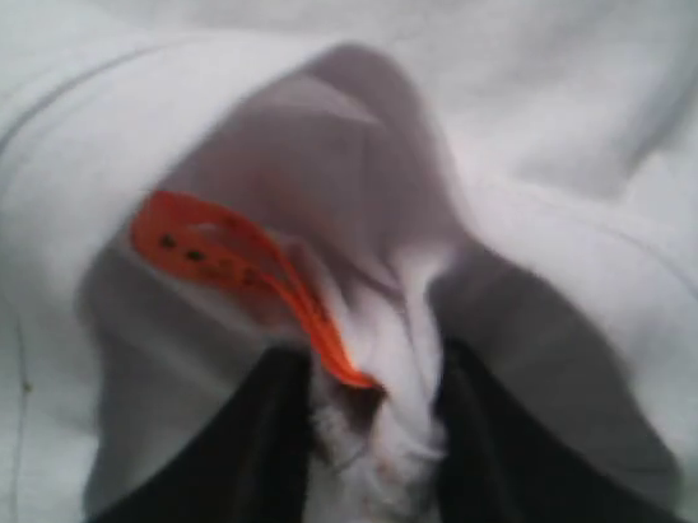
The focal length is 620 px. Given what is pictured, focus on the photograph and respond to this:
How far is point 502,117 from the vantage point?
113mm

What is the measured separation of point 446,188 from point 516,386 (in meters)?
0.039

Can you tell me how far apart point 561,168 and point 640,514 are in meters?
0.063

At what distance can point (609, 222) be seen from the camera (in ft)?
0.363

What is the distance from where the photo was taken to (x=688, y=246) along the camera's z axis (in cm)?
11.0

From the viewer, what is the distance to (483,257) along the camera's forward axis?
11.2 centimetres

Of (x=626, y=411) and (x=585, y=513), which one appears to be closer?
(x=585, y=513)

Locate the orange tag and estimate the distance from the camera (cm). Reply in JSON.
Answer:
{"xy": [228, 253], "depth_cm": 11.4}

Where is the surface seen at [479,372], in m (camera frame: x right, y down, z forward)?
(0.021, 0.018, 0.103)

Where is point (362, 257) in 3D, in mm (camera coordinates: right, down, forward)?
(2, -1, 116)

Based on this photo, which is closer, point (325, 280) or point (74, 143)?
point (74, 143)

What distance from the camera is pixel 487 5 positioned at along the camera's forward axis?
113 mm

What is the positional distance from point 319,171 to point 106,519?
66mm

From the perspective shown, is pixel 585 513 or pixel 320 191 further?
pixel 320 191

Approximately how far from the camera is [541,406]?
117mm

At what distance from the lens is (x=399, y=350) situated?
0.112 m

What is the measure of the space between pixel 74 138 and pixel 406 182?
0.055 metres

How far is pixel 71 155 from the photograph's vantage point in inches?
3.65
